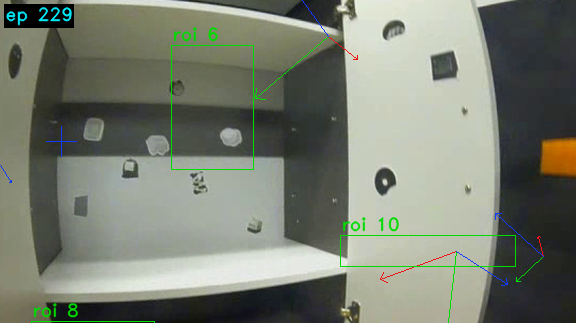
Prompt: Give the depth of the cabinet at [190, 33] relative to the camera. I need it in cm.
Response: 54.0 centimeters.

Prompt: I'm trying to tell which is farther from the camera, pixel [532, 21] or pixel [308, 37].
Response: Pixel [532, 21].

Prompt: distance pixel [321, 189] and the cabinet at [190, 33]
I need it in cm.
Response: 40.4 centimeters.

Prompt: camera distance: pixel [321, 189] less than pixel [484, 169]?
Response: No.

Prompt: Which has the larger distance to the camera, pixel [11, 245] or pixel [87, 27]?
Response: Pixel [87, 27].

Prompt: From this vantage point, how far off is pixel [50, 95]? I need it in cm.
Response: 47.1 centimeters.

